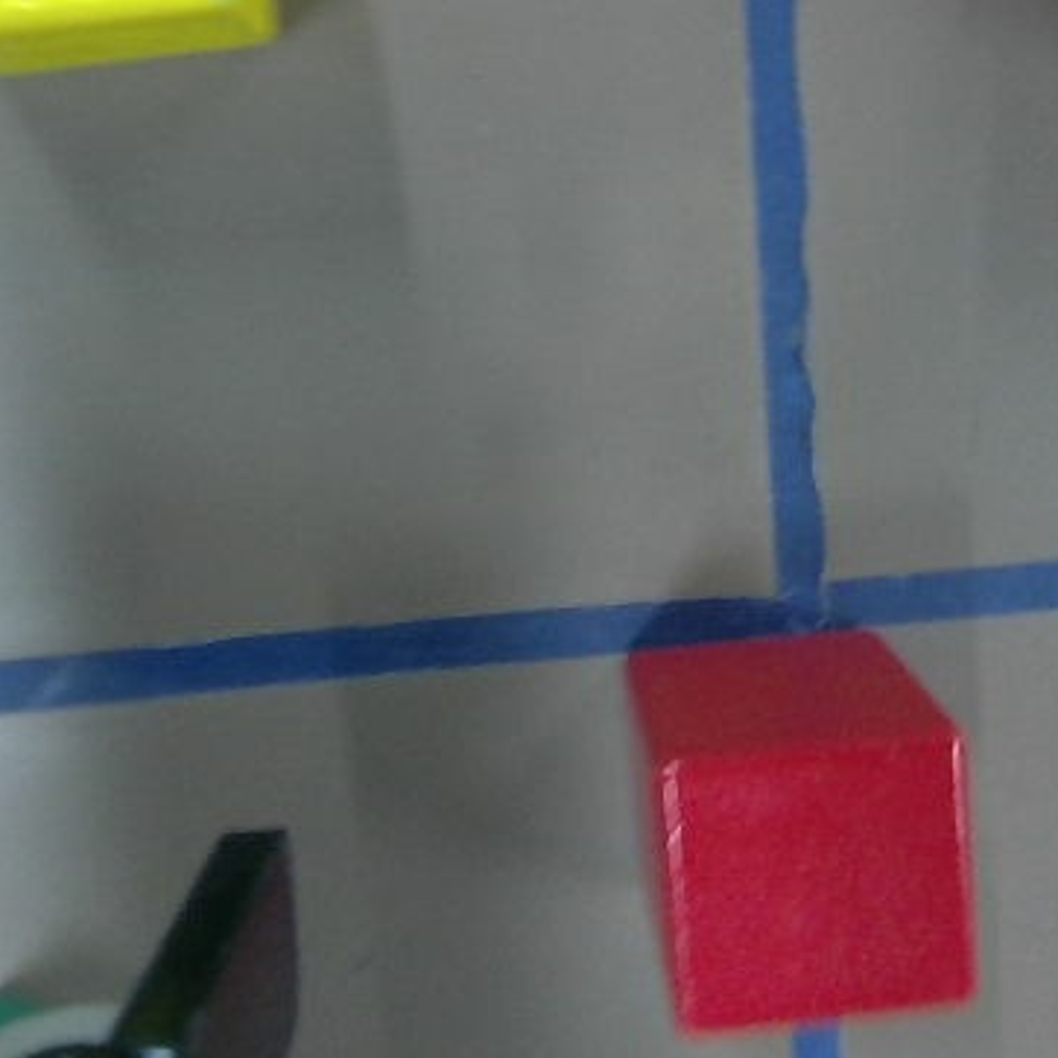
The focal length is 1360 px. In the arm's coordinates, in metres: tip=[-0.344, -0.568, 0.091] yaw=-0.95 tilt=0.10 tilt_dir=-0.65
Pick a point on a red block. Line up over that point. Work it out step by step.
Red block: pixel (805, 770)
Going straight down, the gripper lands at: (612, 636)
Gap right in the image ≈ 0.025 m
Gap up in the image ≈ -0.008 m
Image right, in the arm's axes = (cos(yaw), sin(yaw)) = (cos(-0.95), sin(-0.95)) = (0.582, -0.813)
Image up, in the arm's axes = (-sin(yaw), cos(yaw)) = (0.813, 0.582)
Move = gap right * image right + gap up * image up = 0.025 * (0.582, -0.813) + (-0.008) * (0.813, 0.582) = (0.008, -0.025) m
New position = tip + move = (-0.344, -0.568) + (0.008, -0.025) = (-0.336, -0.593) m
Distance to move = sqrt(0.008^2 + (-0.025)^2) = 0.026 m
Lined up before moving (within 0.02 m)? 0.026 >= 0.02, so no
